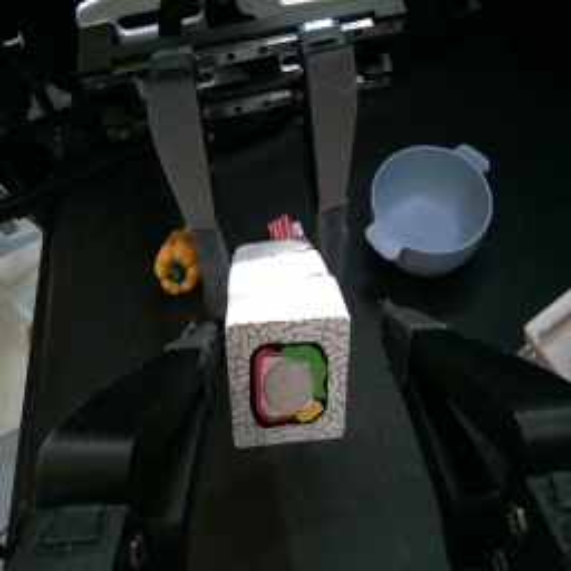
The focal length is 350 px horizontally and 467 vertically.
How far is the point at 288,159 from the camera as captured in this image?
1.592ft

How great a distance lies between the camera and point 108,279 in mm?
430

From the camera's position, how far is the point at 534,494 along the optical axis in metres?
0.07

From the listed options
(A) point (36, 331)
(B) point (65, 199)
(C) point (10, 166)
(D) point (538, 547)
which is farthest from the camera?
(C) point (10, 166)

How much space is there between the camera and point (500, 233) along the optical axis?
1.236 feet

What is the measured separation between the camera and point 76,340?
1.292ft

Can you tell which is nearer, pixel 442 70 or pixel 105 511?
pixel 105 511

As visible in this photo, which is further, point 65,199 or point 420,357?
point 65,199

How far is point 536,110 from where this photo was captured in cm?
45.5

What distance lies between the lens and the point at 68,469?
70 millimetres

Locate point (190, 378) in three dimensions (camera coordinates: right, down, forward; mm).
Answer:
(-29, 21, 106)

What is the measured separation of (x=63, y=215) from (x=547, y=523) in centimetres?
58.6

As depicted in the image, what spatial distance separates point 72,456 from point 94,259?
0.43 m

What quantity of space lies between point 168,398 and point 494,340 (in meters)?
0.32

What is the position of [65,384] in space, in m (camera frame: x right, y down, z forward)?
(-0.235, 0.080, 0.368)

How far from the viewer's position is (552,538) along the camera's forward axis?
6.4cm

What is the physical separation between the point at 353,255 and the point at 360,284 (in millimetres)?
32

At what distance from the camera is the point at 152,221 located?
468 millimetres

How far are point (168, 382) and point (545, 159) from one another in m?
0.49

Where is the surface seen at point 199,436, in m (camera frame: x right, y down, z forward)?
(-0.029, 0.037, 0.115)

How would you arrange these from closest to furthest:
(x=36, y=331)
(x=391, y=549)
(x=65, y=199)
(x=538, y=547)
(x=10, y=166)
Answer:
(x=538, y=547), (x=391, y=549), (x=36, y=331), (x=65, y=199), (x=10, y=166)

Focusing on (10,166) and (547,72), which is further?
(10,166)

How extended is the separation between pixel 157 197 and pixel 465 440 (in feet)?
1.53
